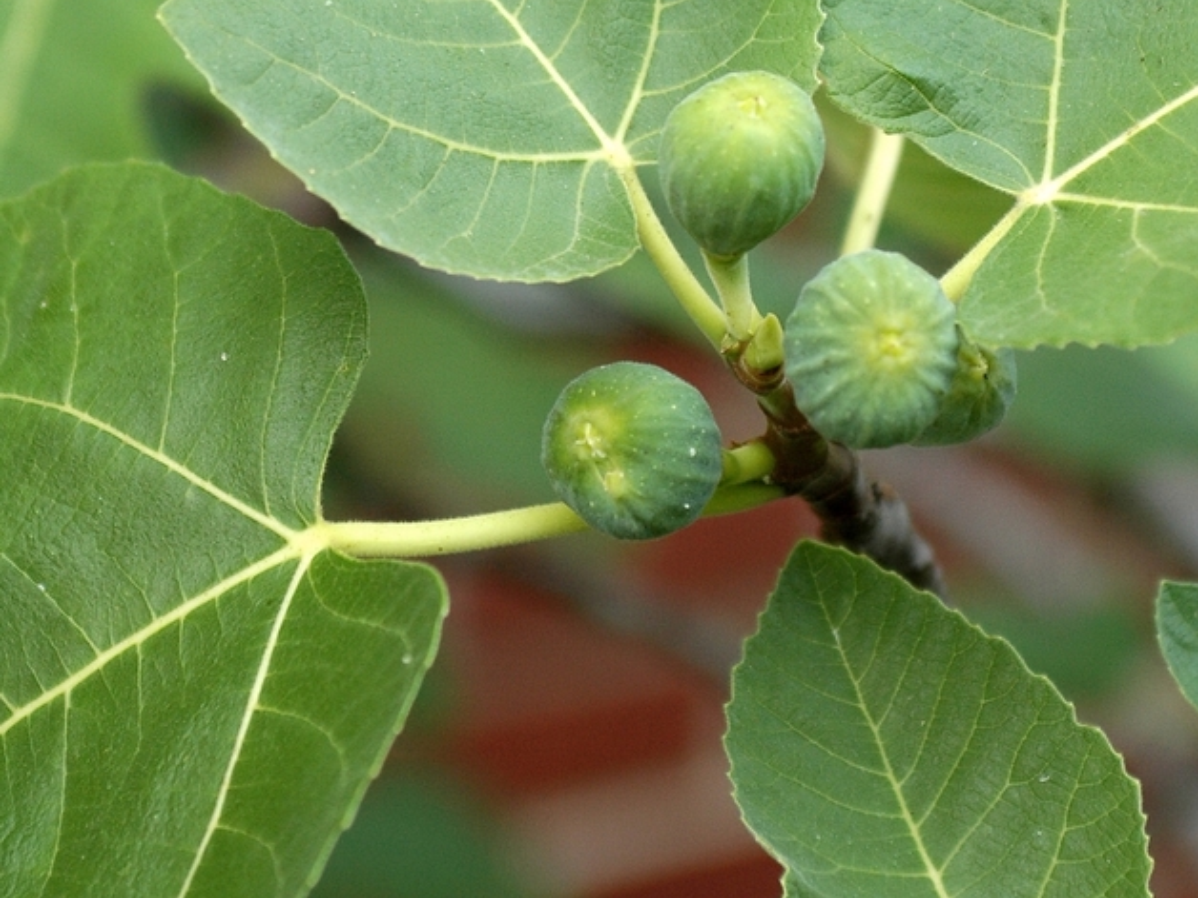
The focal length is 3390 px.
Query: Before I pick it up, is the unripe fig located at (872, 347) wider than 0.06 m? Reply YES or NO.
Result: NO
Query: the leaf stem located at (525, 517), width
Use m. Leave out the unit.
Result: 0.005
Query: Before I go further, how long is the leaf stem located at (525, 517) (m)? Leave out the unit.
Result: 0.073
